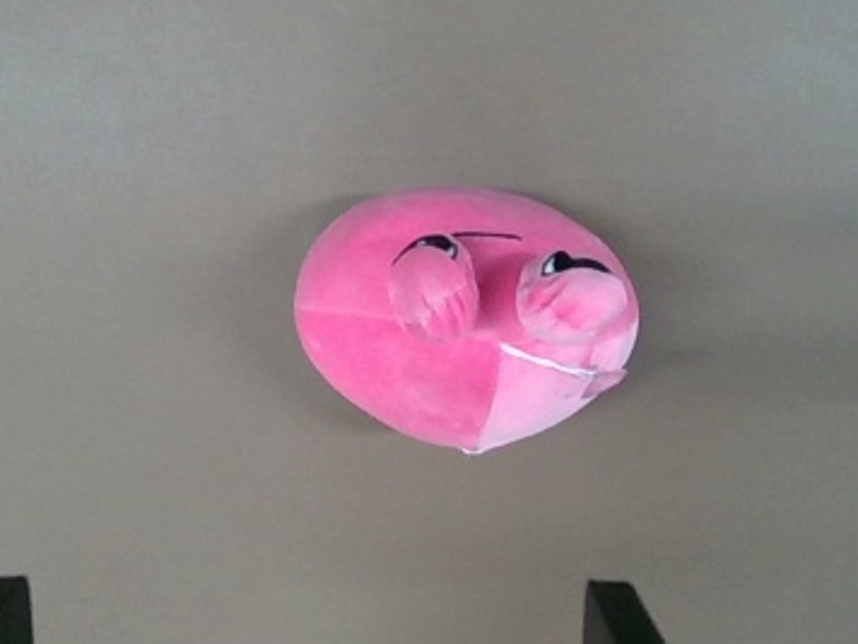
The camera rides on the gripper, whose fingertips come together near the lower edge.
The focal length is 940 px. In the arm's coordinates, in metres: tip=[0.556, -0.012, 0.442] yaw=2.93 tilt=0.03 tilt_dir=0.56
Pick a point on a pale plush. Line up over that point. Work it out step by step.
Pale plush: pixel (468, 314)
Going straight down, the gripper lands at: (362, 334)
Error right in the image ≈ 0.050 m
Error up in the image ≈ 0.018 m
Image right, in the arm's axes = (cos(yaw), sin(yaw)) = (cos(2.93), sin(2.93)) = (-0.978, 0.210)
Image up, in the arm's axes = (-sin(yaw), cos(yaw)) = (-0.210, -0.978)
Move = error right × image right + error up × image up = 0.050 × (-0.978, 0.210) + 0.018 × (-0.210, -0.978) = (-0.053, -0.007) m
Goal = tip + move = (0.556, -0.012) + (-0.053, -0.007) = (0.503, -0.019) m
Distance to move = √((-0.053)² + (-0.007)²) = 0.053 m
Lined up to begin with (within 0.02 m)? 0.053 ≥ 0.02, so no
